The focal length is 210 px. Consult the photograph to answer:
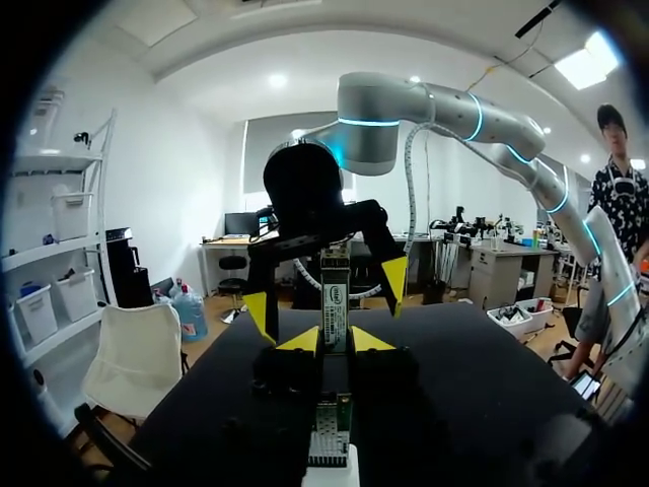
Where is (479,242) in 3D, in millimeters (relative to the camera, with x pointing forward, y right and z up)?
(1762, 1434, 53)

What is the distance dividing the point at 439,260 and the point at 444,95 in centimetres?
255.0

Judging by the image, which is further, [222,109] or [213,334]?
[222,109]

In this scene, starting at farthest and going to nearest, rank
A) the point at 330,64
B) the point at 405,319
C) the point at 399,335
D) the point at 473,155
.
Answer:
the point at 473,155
the point at 330,64
the point at 405,319
the point at 399,335

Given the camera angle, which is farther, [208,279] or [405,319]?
[208,279]

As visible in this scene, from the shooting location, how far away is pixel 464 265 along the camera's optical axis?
208.0cm

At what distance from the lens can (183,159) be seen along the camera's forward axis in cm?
189.1

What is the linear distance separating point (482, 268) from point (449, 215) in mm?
1372

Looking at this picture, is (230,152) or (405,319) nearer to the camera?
(405,319)

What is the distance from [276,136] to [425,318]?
3118 mm

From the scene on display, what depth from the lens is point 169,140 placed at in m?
1.593

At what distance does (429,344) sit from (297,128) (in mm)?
3149

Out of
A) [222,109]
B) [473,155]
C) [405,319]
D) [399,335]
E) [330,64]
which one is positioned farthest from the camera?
[473,155]

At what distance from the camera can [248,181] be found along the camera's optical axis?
289.4cm

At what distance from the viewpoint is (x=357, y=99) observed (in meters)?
0.247

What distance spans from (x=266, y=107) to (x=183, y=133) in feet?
3.991

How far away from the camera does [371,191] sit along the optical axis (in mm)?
2812

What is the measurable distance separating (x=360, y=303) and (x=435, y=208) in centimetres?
177.4

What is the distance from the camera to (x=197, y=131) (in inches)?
79.83

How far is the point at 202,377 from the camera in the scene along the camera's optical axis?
10.43 inches

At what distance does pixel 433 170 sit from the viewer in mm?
2716

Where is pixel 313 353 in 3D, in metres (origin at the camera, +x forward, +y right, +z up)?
(0.091, -0.009, -0.049)

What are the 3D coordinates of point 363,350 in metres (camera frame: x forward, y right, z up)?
(0.092, 0.014, -0.048)
